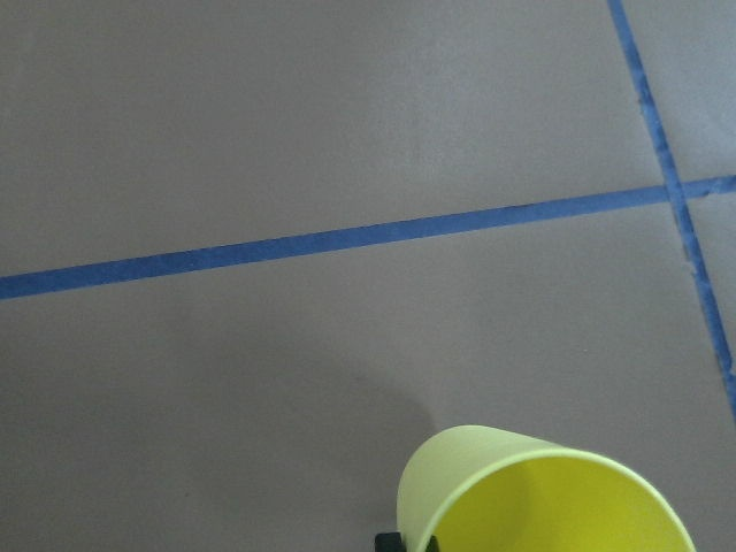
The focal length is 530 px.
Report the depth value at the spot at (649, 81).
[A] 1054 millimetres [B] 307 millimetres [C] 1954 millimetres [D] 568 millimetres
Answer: B
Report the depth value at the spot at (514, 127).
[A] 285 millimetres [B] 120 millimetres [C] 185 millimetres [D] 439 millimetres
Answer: A
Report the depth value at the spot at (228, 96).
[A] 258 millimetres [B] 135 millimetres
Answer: A
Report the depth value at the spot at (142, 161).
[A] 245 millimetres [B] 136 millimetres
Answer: A
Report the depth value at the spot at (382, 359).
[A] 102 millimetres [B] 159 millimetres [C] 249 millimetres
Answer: C
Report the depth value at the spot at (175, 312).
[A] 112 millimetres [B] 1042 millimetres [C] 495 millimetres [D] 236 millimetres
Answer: D
